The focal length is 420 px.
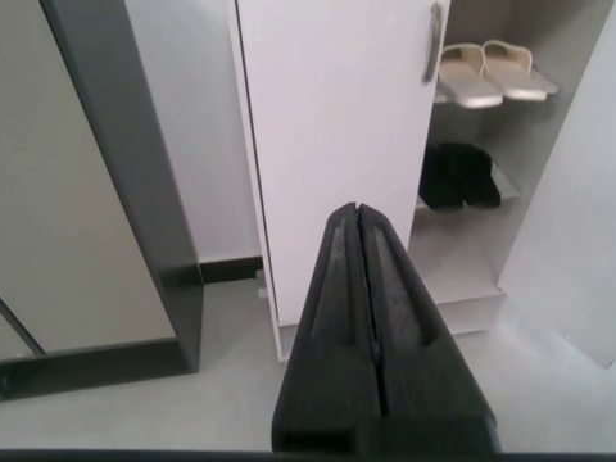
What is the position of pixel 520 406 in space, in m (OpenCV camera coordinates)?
(0.398, 0.328, 0.759)

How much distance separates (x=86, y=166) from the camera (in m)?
0.515

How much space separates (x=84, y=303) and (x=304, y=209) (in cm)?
37.7

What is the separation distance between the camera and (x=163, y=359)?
2.558ft

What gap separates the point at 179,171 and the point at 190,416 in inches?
18.00

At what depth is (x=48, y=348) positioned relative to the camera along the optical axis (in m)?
0.715

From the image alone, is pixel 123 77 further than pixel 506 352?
No

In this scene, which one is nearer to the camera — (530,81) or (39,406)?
(530,81)

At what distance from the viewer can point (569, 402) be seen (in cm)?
76.0

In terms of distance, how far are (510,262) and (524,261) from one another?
0.102 ft

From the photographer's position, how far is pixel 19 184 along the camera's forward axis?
0.519 metres

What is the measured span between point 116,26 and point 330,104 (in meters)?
0.319

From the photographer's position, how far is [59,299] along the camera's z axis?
64.7 centimetres

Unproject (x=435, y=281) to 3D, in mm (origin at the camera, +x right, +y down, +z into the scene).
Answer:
(251, 100, 812)

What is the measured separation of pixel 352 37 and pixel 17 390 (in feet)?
2.781

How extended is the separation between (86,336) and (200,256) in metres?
0.305

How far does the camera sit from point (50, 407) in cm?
78.5

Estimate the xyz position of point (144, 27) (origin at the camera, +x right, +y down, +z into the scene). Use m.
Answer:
(-0.250, -0.312, 0.652)

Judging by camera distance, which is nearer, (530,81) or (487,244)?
(530,81)

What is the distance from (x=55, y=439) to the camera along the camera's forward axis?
0.740m

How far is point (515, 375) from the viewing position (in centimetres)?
80.2
